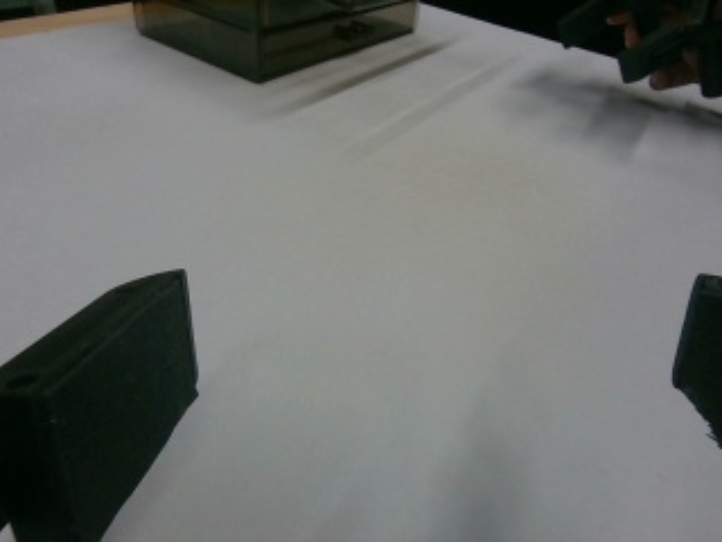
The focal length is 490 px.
1. The box at pixel 278,28 is how far from the camera? [centimetres] Format: JSON
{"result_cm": 34.6}
2. The surface at 168,159 vs the surface at 134,220: is the first one nearer the camera? Format: JSON
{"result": false}
3. camera to the surface at 89,457 distance pls
[centimetres] Format: JSON
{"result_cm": 6.7}
